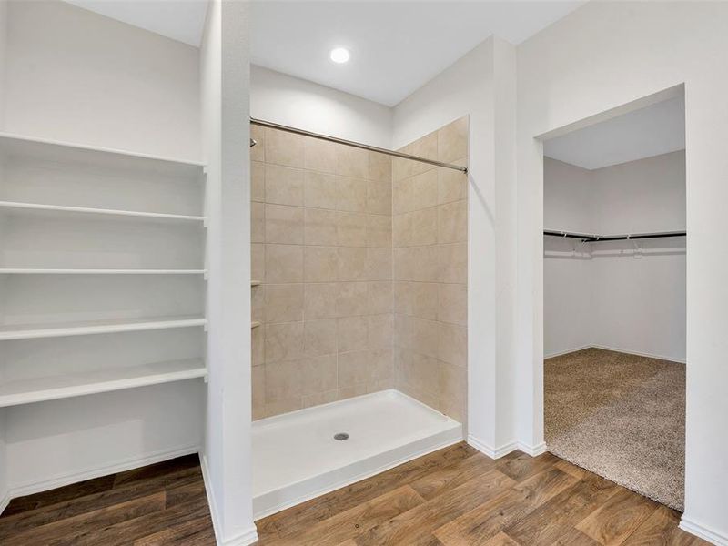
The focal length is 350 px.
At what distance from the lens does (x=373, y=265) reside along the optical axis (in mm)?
2990

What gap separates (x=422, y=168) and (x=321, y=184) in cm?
80

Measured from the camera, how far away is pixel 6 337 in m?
1.54

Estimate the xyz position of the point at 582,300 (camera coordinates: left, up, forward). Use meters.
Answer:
(-2.97, -0.38, 4.72)

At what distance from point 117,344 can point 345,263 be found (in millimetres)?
1591

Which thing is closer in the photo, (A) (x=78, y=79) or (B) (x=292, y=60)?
(A) (x=78, y=79)

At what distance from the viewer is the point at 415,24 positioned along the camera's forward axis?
2.10 metres

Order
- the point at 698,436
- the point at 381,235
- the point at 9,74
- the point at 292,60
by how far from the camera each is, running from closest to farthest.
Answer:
the point at 698,436
the point at 9,74
the point at 292,60
the point at 381,235

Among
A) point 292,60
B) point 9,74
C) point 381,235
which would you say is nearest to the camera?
point 9,74

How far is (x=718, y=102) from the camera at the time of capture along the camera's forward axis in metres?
1.45

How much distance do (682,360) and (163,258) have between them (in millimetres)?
5440

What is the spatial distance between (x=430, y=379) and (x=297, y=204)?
5.55 feet

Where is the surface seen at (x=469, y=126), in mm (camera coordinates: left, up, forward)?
(-714, 996, 2367)

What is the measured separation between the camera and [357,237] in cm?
290

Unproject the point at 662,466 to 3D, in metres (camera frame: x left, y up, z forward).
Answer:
(-1.73, -1.12, 2.02)

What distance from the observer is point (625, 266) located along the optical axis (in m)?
4.58

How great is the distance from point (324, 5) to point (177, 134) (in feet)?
3.82

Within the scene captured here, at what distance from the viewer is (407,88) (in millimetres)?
2817

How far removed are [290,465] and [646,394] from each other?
3.16 metres

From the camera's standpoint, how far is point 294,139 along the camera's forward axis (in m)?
2.63

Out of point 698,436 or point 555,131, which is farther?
point 555,131

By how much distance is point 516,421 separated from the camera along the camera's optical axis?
2291 mm
